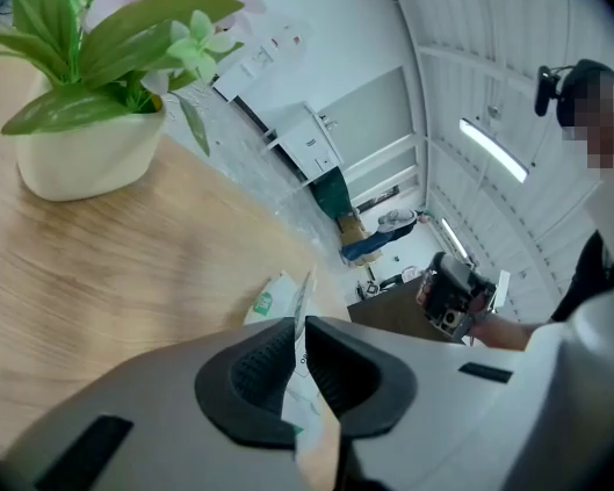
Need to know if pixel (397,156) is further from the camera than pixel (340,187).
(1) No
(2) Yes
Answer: 2
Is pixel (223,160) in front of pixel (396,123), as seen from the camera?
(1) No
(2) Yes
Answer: 2
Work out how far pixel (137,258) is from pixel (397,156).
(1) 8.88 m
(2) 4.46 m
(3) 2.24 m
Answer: 2
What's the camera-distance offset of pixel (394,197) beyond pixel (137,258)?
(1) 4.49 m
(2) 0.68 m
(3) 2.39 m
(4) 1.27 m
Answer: 1
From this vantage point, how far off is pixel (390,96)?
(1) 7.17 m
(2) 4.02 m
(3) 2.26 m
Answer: 3
